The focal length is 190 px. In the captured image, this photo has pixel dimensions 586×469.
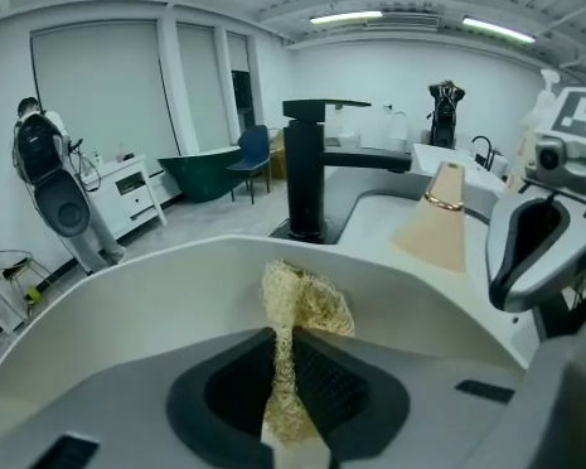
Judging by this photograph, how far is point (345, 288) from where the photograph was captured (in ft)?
0.349

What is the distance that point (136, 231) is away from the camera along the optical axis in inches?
69.96

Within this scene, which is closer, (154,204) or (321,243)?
(321,243)

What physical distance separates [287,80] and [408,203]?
4.796 m

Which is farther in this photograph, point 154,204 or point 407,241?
point 154,204

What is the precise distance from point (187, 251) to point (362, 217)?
311mm

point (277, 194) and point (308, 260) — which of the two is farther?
point (277, 194)

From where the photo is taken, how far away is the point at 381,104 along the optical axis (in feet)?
11.175

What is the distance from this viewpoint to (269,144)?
6.831 feet

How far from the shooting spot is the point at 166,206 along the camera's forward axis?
224.9cm

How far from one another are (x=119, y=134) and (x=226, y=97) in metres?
1.831

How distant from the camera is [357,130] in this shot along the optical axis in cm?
393.8

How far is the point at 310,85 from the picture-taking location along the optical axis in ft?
12.458

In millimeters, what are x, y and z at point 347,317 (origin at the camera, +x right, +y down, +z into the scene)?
(34, 51, 111)

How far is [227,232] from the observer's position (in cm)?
168.8

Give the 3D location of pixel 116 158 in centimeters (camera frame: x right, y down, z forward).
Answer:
(-189.0, -83.8, 149.4)

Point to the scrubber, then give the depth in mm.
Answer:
(303,306), 106 mm

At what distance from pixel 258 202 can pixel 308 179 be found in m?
2.006
